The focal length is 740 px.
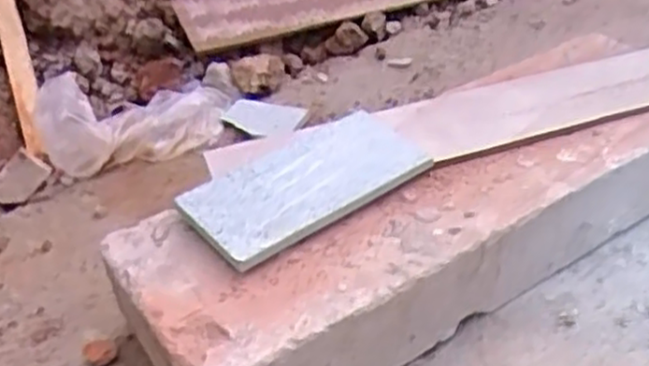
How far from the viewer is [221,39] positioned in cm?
104.4

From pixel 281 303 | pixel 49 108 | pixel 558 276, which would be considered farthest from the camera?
pixel 49 108

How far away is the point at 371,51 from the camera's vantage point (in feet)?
3.603

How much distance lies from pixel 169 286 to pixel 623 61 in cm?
52.9

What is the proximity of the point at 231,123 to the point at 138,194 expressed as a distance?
0.149m

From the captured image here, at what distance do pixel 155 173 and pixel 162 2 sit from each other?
11.29 inches

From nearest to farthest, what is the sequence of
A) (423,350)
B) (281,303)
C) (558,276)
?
(281,303) < (423,350) < (558,276)

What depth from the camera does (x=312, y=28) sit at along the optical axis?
1.105m

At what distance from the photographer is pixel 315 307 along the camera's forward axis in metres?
0.549

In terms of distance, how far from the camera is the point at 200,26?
1.065m

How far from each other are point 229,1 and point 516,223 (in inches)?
25.30

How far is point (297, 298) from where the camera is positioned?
559 millimetres

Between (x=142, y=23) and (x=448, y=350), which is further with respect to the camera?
(x=142, y=23)

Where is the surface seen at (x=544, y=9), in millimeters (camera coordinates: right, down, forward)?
(351, -273, 1171)

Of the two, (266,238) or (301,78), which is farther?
(301,78)

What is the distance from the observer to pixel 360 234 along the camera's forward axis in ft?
1.991

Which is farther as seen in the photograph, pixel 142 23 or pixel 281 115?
pixel 142 23

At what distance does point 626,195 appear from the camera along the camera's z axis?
2.258 ft

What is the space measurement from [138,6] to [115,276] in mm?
551

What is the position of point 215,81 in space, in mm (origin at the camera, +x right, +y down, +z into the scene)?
(-139, -130, 1013)

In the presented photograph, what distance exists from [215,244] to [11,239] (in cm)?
32.6

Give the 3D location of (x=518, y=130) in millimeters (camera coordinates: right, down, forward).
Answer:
(185, -50, 694)

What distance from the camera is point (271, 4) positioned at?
1.104 metres
